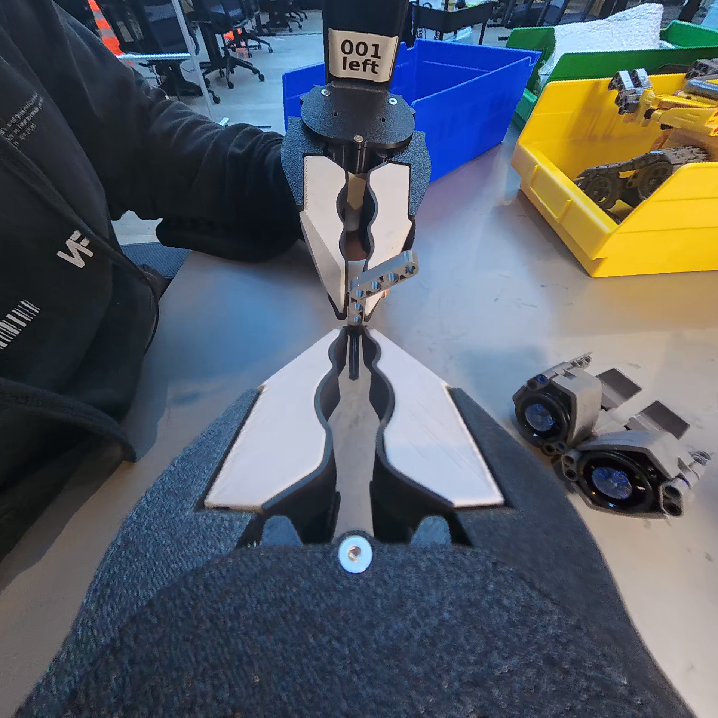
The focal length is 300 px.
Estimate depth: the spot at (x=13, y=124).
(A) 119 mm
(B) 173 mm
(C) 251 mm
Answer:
(B)
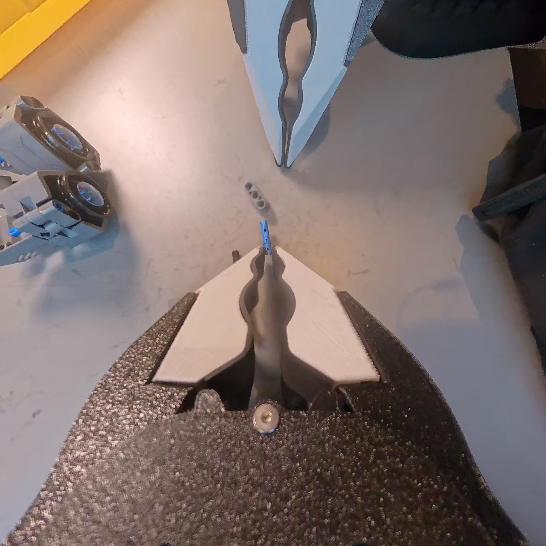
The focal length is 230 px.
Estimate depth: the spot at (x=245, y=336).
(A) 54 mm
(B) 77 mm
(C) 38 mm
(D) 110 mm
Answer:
(B)
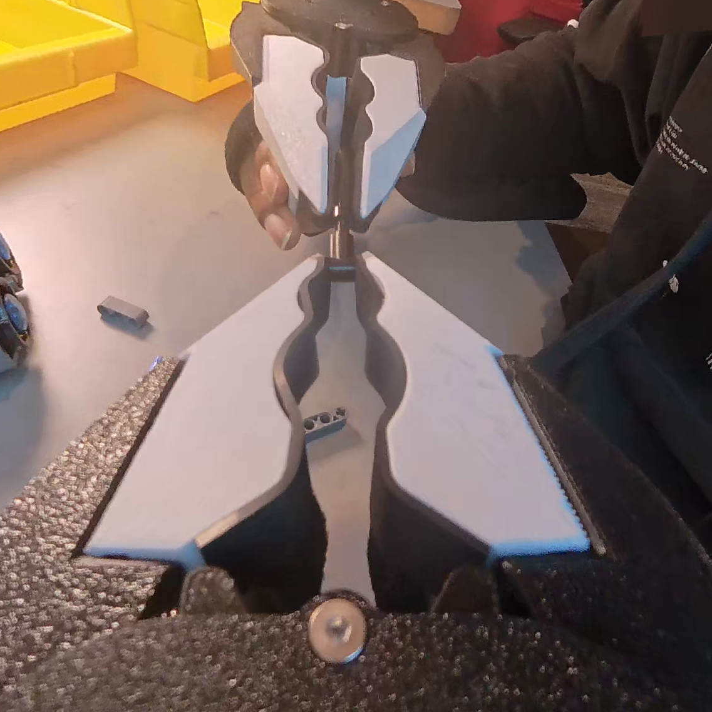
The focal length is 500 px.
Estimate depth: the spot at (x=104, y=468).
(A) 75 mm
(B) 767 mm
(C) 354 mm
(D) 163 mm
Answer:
(A)
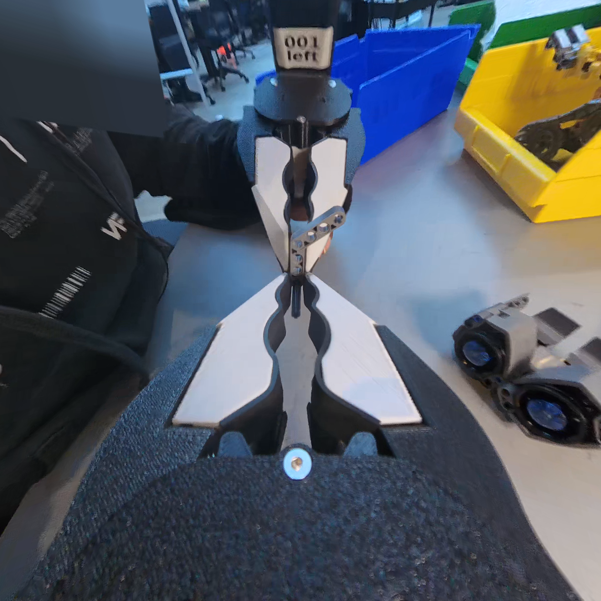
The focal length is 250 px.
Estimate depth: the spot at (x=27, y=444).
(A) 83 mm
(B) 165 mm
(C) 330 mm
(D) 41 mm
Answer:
(B)
